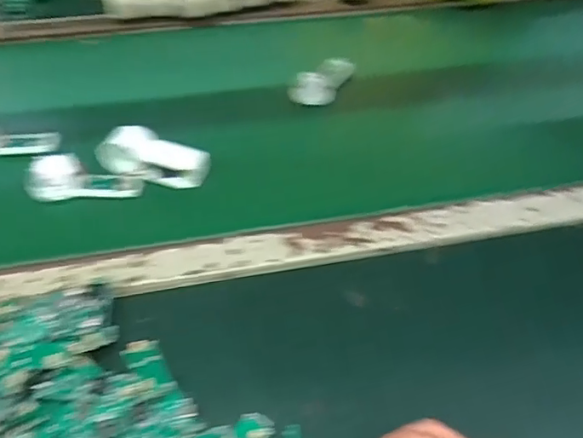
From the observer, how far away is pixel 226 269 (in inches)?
17.66

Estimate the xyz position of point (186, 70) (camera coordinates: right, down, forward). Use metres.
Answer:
(-0.164, -0.233, 0.837)

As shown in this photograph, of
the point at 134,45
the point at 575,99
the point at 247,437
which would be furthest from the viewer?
the point at 134,45

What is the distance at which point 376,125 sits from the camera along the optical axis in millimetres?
810

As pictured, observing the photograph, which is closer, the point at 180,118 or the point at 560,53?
the point at 560,53

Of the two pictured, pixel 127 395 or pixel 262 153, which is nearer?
pixel 127 395

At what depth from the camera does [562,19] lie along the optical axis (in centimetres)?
78.6

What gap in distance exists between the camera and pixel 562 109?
69.6cm

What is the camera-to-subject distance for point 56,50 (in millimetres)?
763

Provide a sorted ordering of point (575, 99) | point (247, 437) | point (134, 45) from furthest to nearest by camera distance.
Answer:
point (134, 45) → point (575, 99) → point (247, 437)

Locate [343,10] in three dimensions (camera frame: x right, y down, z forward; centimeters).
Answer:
(7.7, -30.8, 78.9)

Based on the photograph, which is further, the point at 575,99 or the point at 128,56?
the point at 128,56

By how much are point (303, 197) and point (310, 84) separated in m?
0.267

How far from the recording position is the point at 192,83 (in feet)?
2.785

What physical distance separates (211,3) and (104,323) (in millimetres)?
504

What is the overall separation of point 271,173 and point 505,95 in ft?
1.184

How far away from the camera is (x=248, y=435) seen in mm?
349

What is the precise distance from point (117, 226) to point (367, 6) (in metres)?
0.493

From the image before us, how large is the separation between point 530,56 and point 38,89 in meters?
0.698

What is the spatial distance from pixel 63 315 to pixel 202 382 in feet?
1.368

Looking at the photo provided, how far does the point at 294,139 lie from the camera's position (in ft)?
2.772

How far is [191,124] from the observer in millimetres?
854

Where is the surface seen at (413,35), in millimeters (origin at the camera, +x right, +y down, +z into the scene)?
(184, -277, 805)
